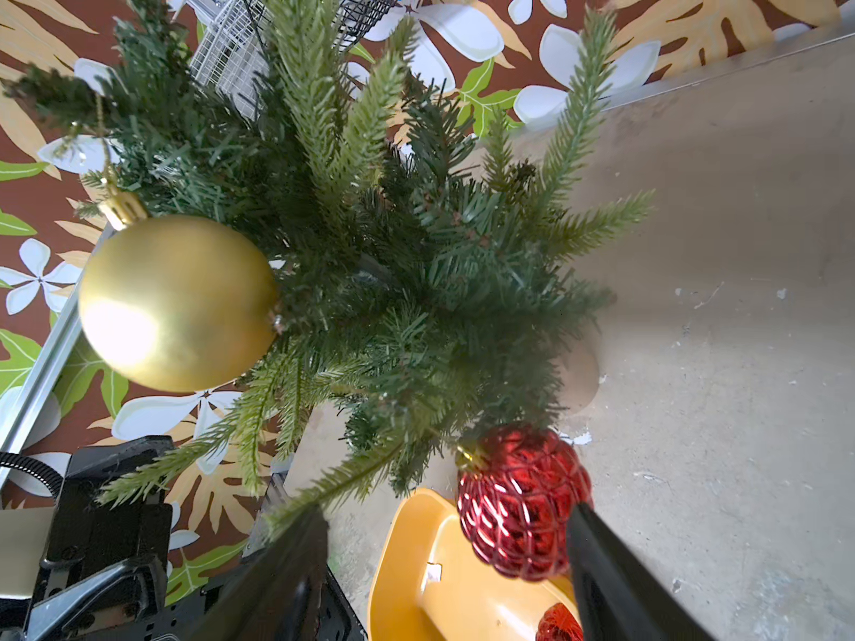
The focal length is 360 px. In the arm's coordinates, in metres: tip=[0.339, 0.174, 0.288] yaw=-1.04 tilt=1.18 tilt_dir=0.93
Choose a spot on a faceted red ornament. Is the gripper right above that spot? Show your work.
Faceted red ornament: pixel (519, 497)
Going straight down, the gripper lands at: (542, 534)
Gap right in the picture ≈ -0.004 m
Gap up in the picture ≈ 0.011 m
Picture right, in the arm's axes = (cos(yaw), sin(yaw)) = (cos(-1.04), sin(-1.04)) = (0.506, -0.862)
Picture up, in the arm's axes = (-sin(yaw), cos(yaw)) = (0.862, 0.506)
Move = gap right * picture right + gap up * picture up = -0.004 * (0.506, -0.862) + 0.011 * (0.862, 0.506) = (0.007, 0.009) m
New position = tip + move = (0.339, 0.174) + (0.007, 0.009) = (0.346, 0.183) m
Length of the move = sqrt(0.007^2 + 0.009^2) = 0.011 m
Lined up (within 0.02 m)? 0.011 < 0.02, so yes
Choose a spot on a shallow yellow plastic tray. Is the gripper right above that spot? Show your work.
Shallow yellow plastic tray: pixel (441, 597)
Going straight down, the gripper lands at: (542, 534)
Gap right in the picture ≈ -0.266 m
Gap up in the picture ≈ -0.040 m
Picture right, in the arm's axes = (cos(yaw), sin(yaw)) = (cos(-1.04), sin(-1.04)) = (0.506, -0.862)
Picture up, in the arm's axes = (-sin(yaw), cos(yaw)) = (0.862, 0.506)
Move = gap right * picture right + gap up * picture up = -0.266 * (0.506, -0.862) + (-0.040) * (0.862, 0.506) = (-0.169, 0.209) m
New position = tip + move = (0.339, 0.174) + (-0.169, 0.209) = (0.170, 0.383) m
Length of the move = sqrt((-0.169)^2 + 0.209^2) = 0.269 m
Lined up (within 0.02 m)? 0.269 >= 0.02, so no
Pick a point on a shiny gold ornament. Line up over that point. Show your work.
Shiny gold ornament: pixel (177, 286)
Going straight down, the gripper lands at: (542, 534)
Gap right in the picture ≈ -0.048 m
Gap up in the picture ≈ 0.058 m
Picture right, in the arm's axes = (cos(yaw), sin(yaw)) = (cos(-1.04), sin(-1.04)) = (0.506, -0.862)
Picture up, in the arm's axes = (-sin(yaw), cos(yaw)) = (0.862, 0.506)
Move = gap right * picture right + gap up * picture up = -0.048 * (0.506, -0.862) + 0.058 * (0.862, 0.506) = (0.026, 0.071) m
New position = tip + move = (0.339, 0.174) + (0.026, 0.071) = (0.365, 0.245) m
Length of the move = sqrt(0.026^2 + 0.071^2) = 0.076 m
Lined up already (within 0.02 m)? 0.076 >= 0.02, so no
